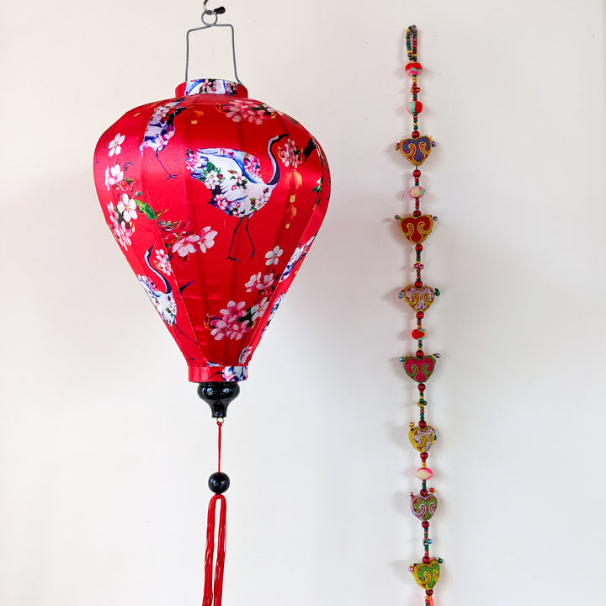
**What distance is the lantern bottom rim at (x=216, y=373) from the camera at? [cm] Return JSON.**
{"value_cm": 101.9}

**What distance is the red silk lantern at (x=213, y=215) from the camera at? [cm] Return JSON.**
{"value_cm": 94.8}

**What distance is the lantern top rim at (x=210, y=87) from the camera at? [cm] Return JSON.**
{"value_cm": 103.3}

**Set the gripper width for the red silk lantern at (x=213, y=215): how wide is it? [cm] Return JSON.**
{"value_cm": 25.5}

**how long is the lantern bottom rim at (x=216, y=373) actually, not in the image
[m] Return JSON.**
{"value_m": 0.073}

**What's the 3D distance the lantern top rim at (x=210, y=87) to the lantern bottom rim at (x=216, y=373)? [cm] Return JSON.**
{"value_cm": 35.5}

